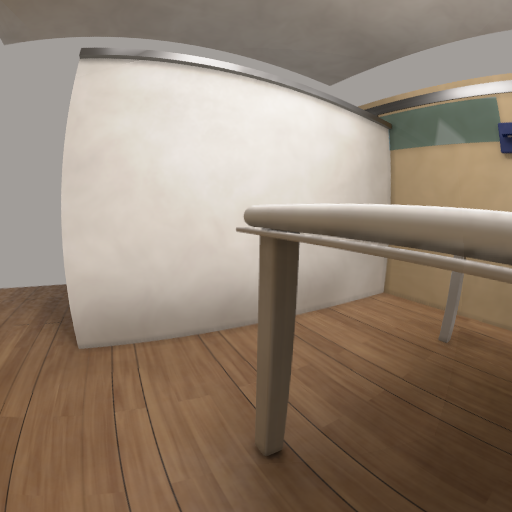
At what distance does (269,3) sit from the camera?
1484mm

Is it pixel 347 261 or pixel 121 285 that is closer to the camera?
pixel 121 285

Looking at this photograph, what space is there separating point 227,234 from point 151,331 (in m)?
0.71

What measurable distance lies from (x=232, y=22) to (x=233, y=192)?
180.7cm

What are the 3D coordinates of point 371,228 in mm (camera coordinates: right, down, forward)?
(140, -33, 300)

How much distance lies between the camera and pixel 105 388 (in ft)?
2.95

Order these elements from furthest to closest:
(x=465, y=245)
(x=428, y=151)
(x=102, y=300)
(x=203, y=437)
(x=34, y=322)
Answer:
(x=428, y=151)
(x=34, y=322)
(x=102, y=300)
(x=203, y=437)
(x=465, y=245)

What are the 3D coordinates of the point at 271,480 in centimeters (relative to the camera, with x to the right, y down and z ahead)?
(4.4, 63.2, 55.5)

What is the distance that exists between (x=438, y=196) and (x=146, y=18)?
2997mm

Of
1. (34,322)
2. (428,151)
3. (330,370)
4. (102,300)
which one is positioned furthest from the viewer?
(428,151)

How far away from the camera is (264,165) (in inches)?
61.41

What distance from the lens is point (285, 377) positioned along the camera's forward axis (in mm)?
616

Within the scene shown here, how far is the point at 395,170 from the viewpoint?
214.9 cm

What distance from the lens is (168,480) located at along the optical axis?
0.53 meters

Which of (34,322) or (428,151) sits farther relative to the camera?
(428,151)

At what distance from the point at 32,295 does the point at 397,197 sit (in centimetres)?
358.5

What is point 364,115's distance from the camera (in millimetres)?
1890

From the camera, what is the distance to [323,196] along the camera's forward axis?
5.976 feet

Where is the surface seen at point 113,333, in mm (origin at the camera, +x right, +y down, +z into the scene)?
(-783, 426, 1265)

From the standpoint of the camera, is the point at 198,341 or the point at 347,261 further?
the point at 347,261

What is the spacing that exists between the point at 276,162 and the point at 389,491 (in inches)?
67.10

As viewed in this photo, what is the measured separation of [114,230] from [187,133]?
0.65m

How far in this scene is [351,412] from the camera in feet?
2.74
